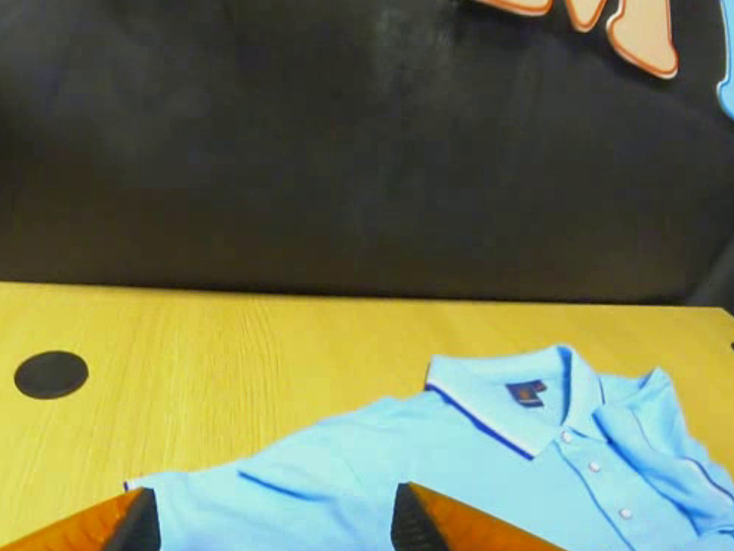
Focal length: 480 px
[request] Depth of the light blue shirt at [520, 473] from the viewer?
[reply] 0.262 m
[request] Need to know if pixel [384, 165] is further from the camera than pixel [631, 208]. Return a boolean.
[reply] false
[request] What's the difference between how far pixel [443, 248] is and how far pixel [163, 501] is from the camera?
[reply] 0.244 m
